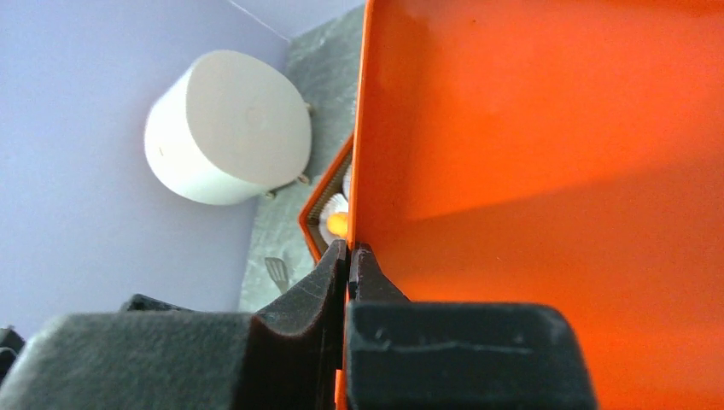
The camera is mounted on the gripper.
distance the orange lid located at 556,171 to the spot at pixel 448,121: 5.0 cm.
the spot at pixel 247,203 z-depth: 83.8 cm.
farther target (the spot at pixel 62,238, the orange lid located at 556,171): The spot at pixel 62,238.
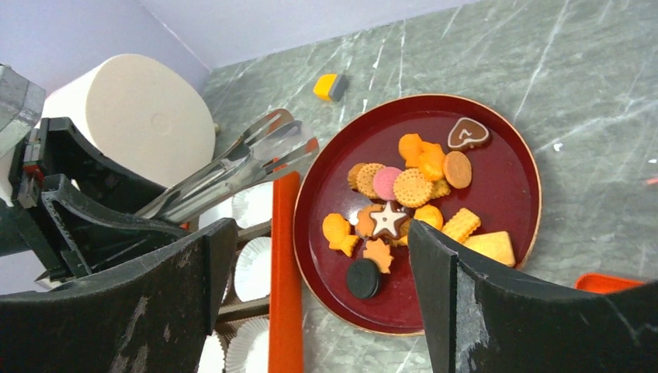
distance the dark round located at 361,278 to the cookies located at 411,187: 11.9 cm.
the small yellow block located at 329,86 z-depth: 56.1 cm.
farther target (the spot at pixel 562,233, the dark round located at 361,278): The dark round located at 361,278.
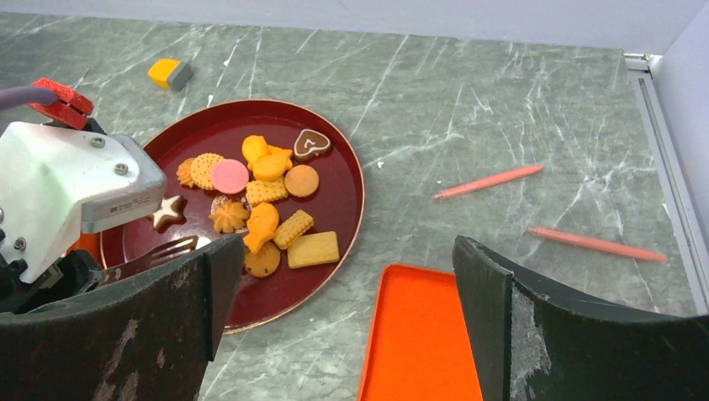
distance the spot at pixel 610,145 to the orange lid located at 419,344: 35.4 cm.
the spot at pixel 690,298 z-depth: 36.4 cm.
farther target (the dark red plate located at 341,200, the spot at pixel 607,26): The spot at pixel 607,26.
